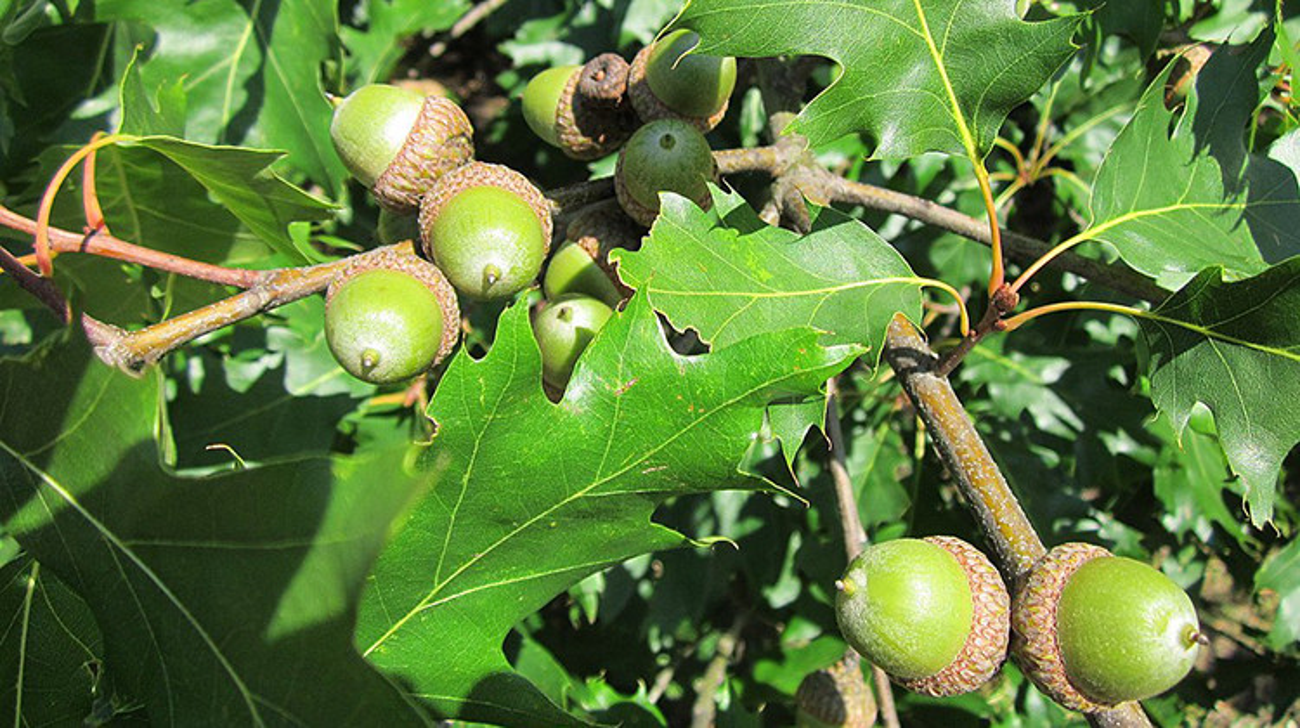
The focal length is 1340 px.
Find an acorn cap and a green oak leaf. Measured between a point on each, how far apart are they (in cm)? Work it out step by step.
Acorn cap: pixel (1044, 623), depth ≈ 18.1 cm
Green oak leaf: pixel (768, 273), depth ≈ 20.0 cm
Offset in the image plane ≈ 6.0 cm
Depth offset = 20.0 − 18.1 = 1.9 cm
Total distance = √(offset in the image plane² + depth offset²) = √(6.0² + 1.9²) = 6.3 cm
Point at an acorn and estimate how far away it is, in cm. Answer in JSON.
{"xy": [1103, 628], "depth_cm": 17.8}
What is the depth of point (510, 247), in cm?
20.6
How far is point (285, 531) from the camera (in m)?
0.150
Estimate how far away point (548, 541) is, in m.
0.180
